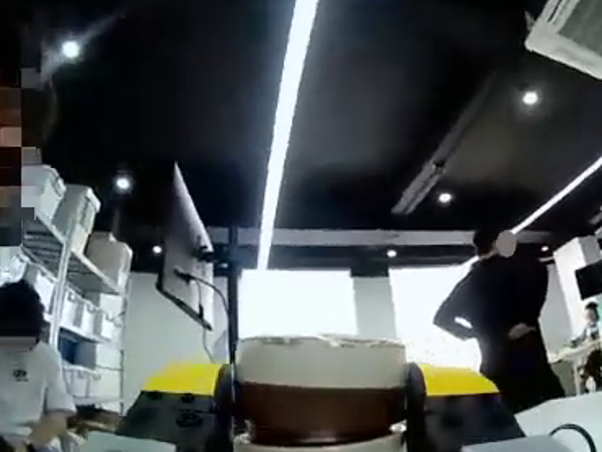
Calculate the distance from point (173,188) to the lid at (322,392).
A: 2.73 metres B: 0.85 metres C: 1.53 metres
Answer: B
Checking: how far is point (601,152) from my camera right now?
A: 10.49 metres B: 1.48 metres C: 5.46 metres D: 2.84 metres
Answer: D
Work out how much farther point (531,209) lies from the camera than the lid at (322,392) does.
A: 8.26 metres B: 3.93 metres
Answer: B
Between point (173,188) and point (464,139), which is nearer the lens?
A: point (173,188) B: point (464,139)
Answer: A
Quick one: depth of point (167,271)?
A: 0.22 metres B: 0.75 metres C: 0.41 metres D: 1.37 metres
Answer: B
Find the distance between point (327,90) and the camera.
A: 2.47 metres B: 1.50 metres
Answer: A
